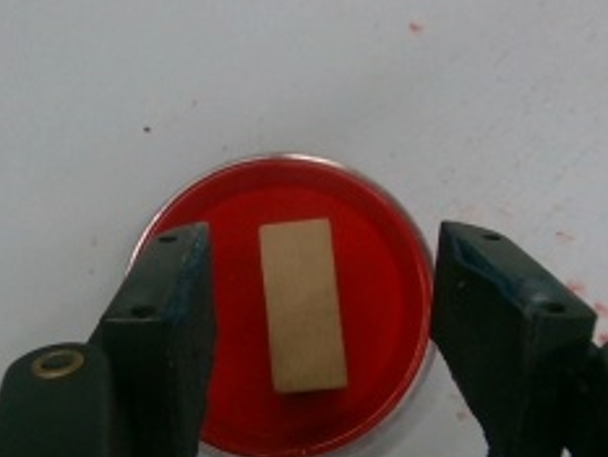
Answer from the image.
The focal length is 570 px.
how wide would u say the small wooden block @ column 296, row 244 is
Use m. 0.015 m
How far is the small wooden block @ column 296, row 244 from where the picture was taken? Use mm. 118 mm
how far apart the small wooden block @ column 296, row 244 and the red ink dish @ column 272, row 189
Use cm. 3.6 cm
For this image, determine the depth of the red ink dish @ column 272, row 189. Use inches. 5.9 in
